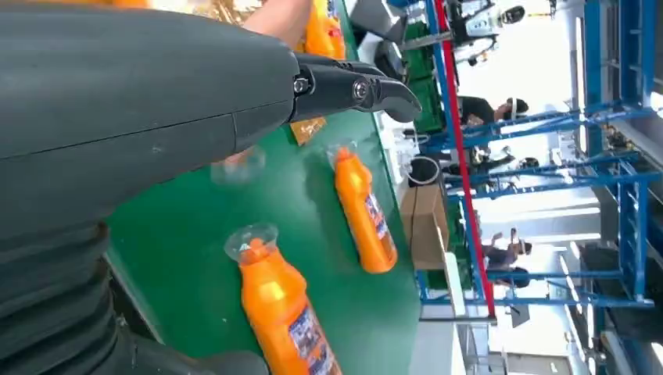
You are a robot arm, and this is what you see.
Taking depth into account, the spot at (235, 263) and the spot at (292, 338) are 11.2 centimeters apart.
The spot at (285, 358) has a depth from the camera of 39.3 centimeters.
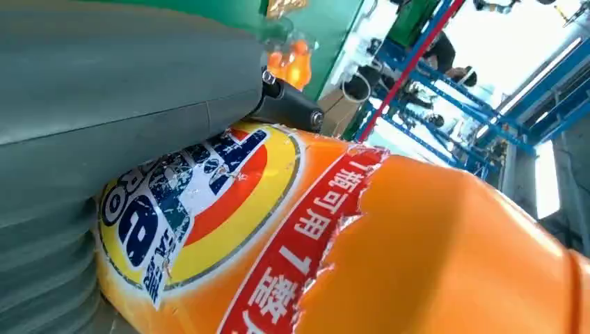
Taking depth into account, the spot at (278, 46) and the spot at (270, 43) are 1.8 centimeters apart.
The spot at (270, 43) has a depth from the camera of 52.3 centimeters.
